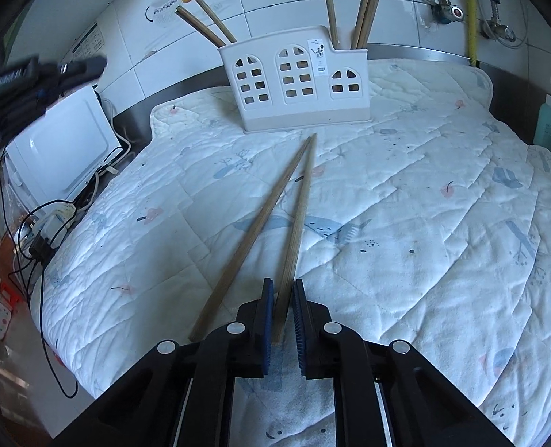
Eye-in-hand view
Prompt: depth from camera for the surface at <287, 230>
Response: 16.2 centimetres

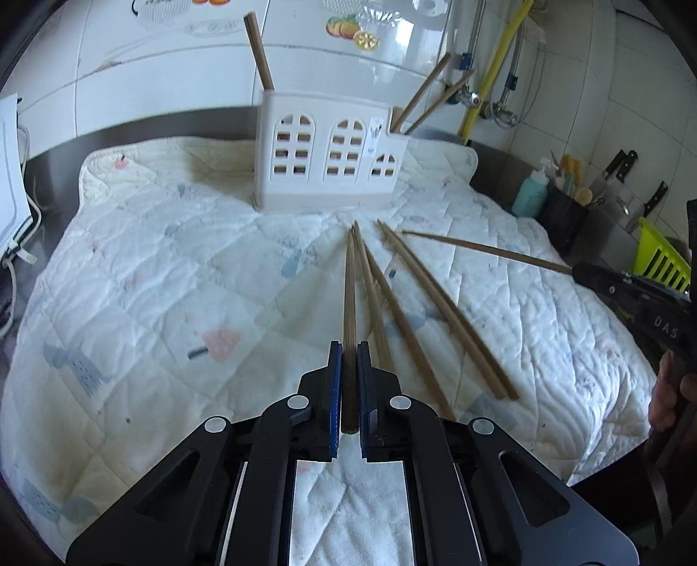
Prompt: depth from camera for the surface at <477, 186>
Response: 60.7 centimetres

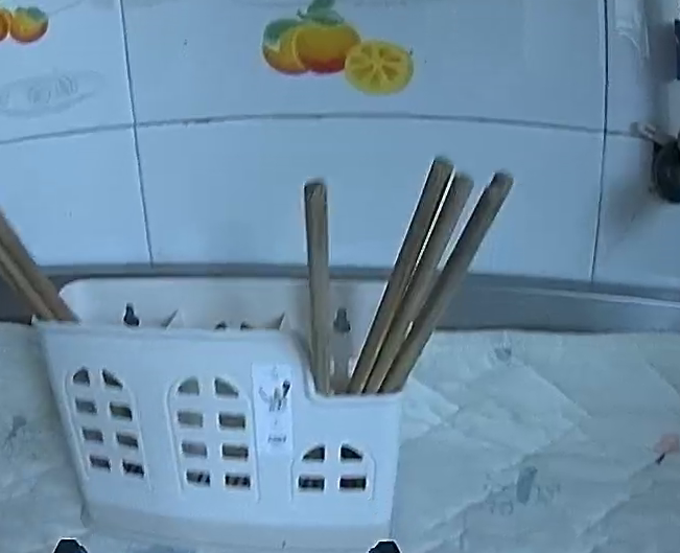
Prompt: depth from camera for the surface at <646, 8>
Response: 38.0 centimetres

